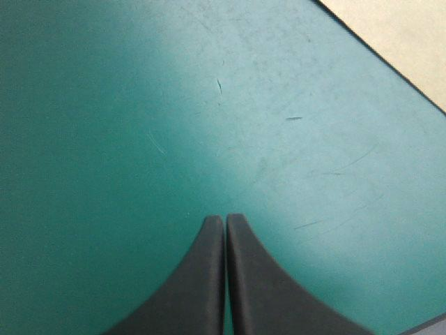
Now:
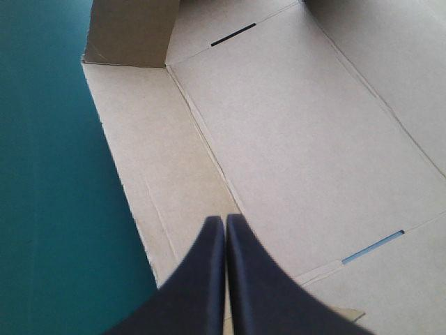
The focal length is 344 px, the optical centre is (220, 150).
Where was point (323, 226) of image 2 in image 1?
[375, 111]
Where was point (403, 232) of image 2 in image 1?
out of view
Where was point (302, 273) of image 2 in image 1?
[339, 177]
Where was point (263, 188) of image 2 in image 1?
[287, 52]
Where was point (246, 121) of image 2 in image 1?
out of view
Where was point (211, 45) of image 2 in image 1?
out of view
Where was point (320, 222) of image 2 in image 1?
[371, 104]
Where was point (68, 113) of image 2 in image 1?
out of view
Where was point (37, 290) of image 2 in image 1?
out of view
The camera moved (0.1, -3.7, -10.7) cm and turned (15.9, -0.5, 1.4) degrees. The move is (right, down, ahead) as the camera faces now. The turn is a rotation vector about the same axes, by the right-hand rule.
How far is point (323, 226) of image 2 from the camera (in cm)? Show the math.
Match in image 1: (375, 111)
Lens distortion: small
Without the rotation = (375, 111) rotated by (-15.9, 0.5, -1.4) degrees = (380, 203)
Disparity in x = 380 - 323 = 57 px
Pixels from centre = 380 - 220 = 160 px
Depth = (focal length * move right - pixels from centre * move ahead) / disparity = (344 * 0.1 - 160 * (-10.7)) / 57 = (34.4 - (-1712)) / 57 = 1746.4 / 57 = 30.6 cm
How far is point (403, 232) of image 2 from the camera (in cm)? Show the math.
Match in image 1: out of view, so can't triangulate
Depth ~ 29.8 cm
